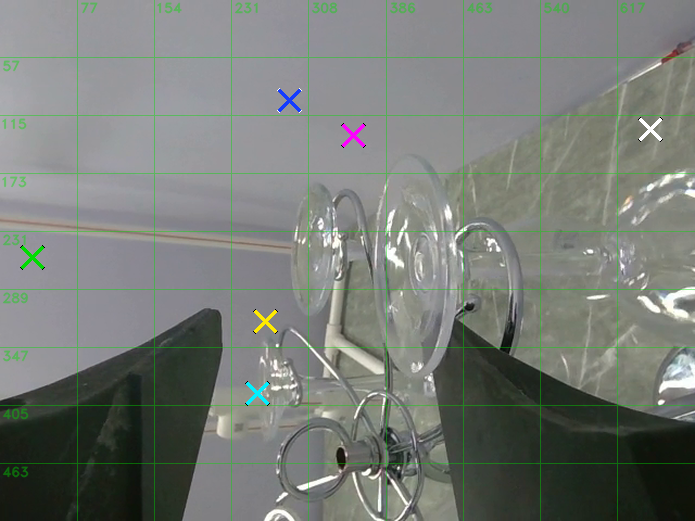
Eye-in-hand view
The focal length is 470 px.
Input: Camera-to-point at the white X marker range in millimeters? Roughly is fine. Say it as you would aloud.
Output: four hundred forty-three millimetres
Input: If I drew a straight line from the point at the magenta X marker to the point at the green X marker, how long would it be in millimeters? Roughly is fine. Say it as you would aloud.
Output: seven hundred twenty-seven millimetres
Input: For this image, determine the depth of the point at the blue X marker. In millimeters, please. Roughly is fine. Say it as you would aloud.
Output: five hundred fifty millimetres
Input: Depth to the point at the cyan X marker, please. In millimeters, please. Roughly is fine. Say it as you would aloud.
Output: five hundred eighty-five millimetres
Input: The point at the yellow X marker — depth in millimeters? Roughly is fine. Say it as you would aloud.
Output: one thousand one hundred four millimetres
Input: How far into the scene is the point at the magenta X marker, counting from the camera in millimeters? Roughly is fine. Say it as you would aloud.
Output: six hundred thirty-three millimetres
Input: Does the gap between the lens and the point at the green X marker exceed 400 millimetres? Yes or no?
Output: yes
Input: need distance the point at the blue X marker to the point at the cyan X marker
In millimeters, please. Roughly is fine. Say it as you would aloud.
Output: three hundred fifty-eight millimetres
